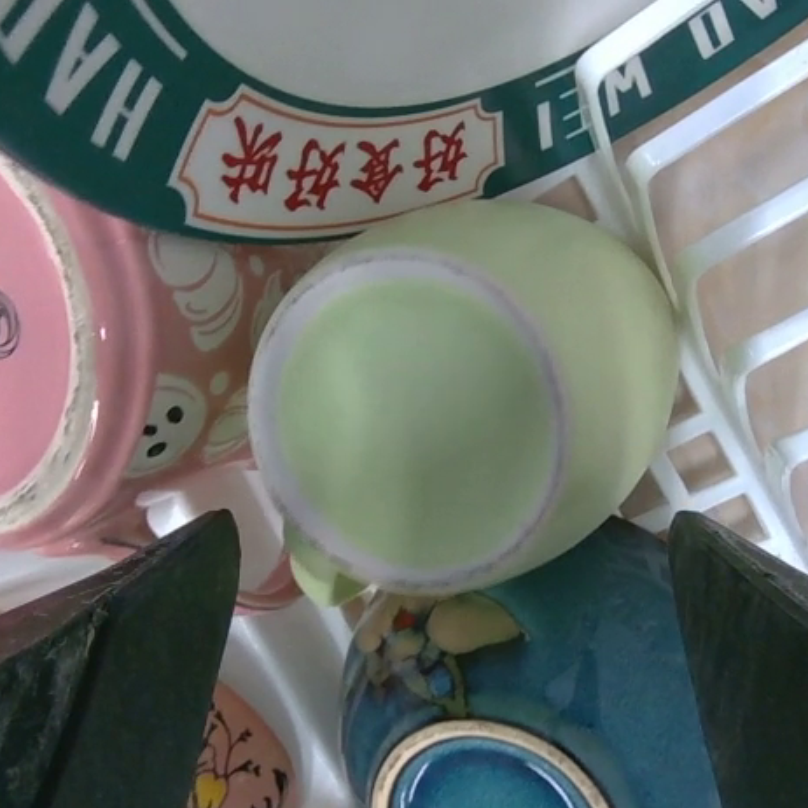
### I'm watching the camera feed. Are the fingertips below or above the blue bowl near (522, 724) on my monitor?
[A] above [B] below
A

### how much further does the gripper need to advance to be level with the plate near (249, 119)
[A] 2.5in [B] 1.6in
B

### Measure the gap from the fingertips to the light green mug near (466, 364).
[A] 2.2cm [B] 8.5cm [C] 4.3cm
C

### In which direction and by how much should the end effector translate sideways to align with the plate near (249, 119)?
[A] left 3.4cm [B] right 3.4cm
A

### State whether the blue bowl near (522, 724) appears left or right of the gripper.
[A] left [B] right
B

